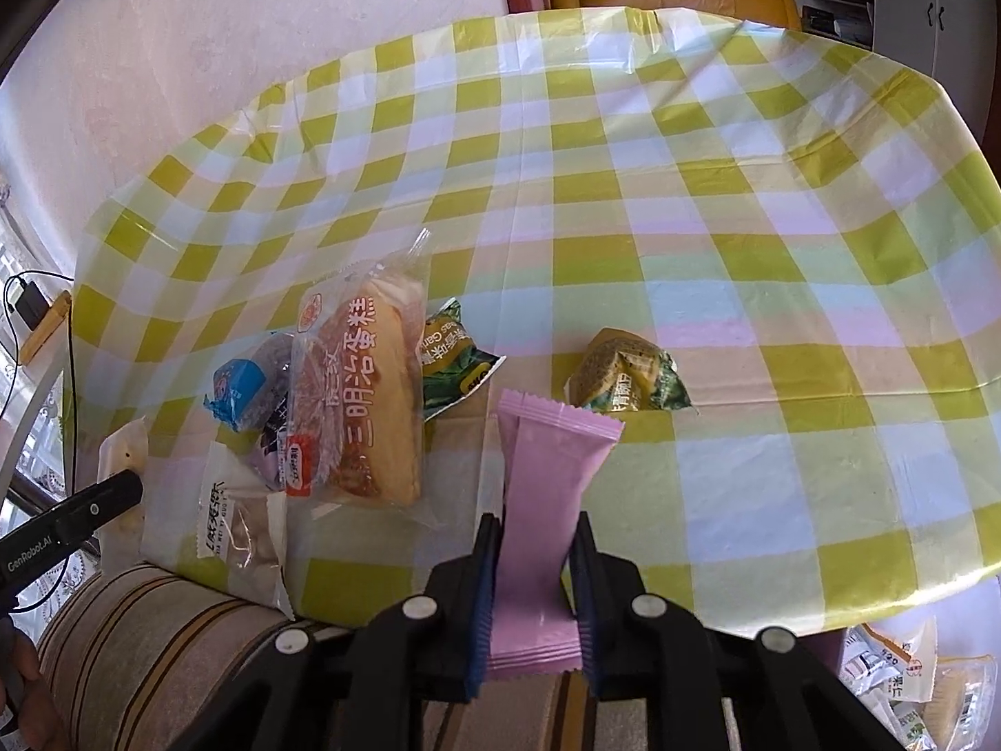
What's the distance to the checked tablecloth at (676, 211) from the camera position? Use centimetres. 28.3 cm
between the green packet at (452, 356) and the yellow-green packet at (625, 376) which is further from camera the green packet
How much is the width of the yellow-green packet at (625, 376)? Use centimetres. 4.3 cm
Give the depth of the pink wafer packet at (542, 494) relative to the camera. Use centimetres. 10.7 cm
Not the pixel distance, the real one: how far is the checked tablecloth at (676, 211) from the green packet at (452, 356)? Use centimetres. 21.1 cm
